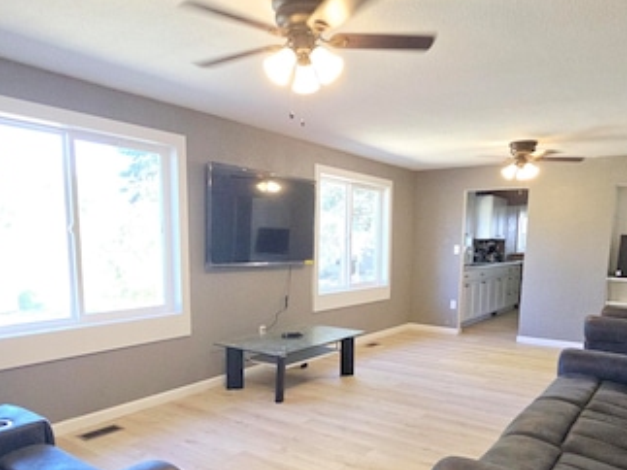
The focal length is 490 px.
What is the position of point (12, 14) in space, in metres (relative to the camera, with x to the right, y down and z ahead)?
(-1.41, -1.00, 2.44)

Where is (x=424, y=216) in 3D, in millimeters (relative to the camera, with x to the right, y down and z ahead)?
(1543, -187, 7105)

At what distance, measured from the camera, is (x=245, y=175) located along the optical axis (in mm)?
4414

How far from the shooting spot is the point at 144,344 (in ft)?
12.0

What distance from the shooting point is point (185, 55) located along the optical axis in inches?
115

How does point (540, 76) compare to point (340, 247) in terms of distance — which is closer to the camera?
point (540, 76)

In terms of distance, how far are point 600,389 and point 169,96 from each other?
132 inches

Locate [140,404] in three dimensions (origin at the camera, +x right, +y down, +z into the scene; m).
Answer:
(-1.33, 1.32, 3.57)

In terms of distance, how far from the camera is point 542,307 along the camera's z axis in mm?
6170

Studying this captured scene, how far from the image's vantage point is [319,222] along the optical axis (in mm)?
5552

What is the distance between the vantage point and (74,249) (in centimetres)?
332

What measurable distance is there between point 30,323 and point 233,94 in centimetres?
209

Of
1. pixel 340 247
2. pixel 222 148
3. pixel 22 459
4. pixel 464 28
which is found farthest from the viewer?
pixel 340 247

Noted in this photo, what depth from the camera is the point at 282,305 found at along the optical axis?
4.92 metres

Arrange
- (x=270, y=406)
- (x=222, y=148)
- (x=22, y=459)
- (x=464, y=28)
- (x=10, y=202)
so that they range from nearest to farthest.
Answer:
(x=22, y=459), (x=464, y=28), (x=10, y=202), (x=270, y=406), (x=222, y=148)

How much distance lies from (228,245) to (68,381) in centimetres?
167

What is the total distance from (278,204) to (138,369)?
1986mm

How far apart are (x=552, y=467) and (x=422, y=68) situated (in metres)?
2.31

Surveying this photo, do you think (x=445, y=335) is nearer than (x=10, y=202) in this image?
No

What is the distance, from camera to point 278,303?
488 cm

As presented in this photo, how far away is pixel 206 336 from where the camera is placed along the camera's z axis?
13.6 feet

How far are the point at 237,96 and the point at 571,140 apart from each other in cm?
345

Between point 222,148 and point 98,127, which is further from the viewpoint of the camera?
point 222,148
